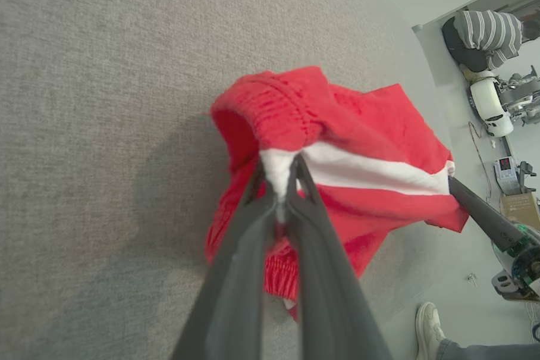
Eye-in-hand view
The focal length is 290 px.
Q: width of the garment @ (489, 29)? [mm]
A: About 441 millimeters across.
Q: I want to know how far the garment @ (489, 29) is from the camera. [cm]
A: Approximately 212.9 centimeters.
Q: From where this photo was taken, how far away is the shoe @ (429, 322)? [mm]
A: It's roughly 909 millimeters from the lens.
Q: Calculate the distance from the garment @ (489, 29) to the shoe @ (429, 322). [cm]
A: ~220.9 centimeters
